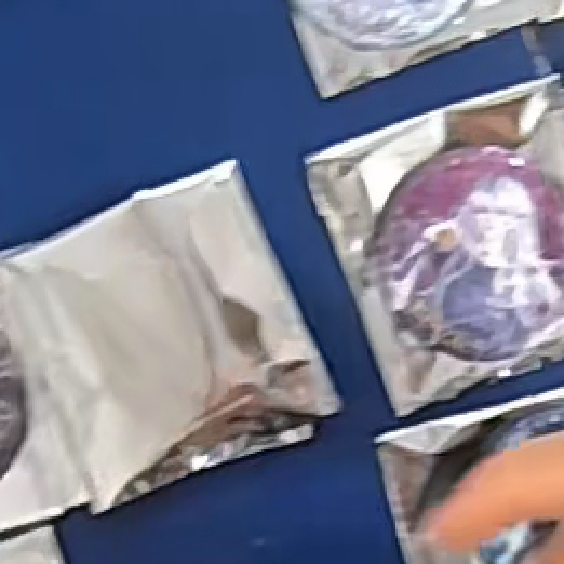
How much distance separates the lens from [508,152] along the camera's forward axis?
425 millimetres

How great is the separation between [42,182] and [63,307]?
0.050 m

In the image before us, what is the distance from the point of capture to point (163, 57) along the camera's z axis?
0.450 m

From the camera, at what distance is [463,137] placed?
1.413 feet

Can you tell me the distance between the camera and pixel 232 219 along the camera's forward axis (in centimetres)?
42.8

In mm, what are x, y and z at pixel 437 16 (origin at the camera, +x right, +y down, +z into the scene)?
(56, -95, 428)

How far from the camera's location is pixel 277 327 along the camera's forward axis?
427 millimetres

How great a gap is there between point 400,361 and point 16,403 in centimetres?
14.0

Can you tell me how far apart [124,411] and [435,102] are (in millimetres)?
155

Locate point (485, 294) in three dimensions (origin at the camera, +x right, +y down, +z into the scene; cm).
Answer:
(7.1, 0.5, 42.6)

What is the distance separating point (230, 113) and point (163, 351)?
0.295ft

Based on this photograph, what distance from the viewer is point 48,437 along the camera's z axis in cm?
45.2

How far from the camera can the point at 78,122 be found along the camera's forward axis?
45.3 centimetres

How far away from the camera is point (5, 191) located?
1.497 feet

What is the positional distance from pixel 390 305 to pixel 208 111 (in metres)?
0.098

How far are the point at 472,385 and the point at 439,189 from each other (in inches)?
2.77

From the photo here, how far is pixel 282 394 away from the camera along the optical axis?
43.1 cm

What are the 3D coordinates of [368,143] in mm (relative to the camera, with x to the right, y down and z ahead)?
(31, -50, 438)
